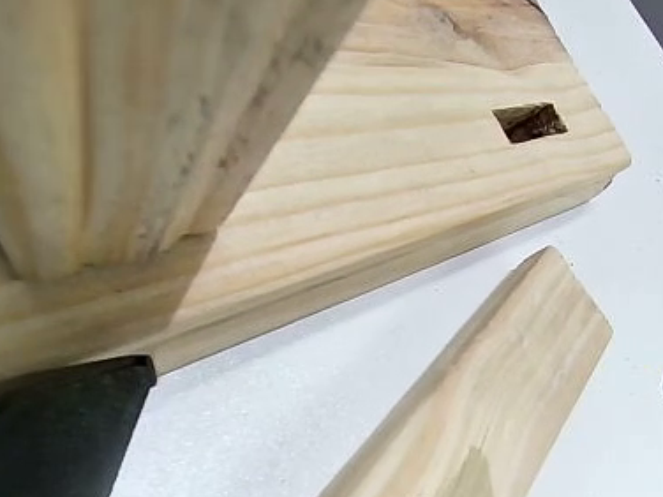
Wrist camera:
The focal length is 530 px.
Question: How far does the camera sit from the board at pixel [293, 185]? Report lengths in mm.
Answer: 126

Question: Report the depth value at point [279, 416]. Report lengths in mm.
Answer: 123

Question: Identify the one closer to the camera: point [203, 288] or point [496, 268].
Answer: point [203, 288]

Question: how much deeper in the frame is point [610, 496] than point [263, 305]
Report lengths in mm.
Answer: 37

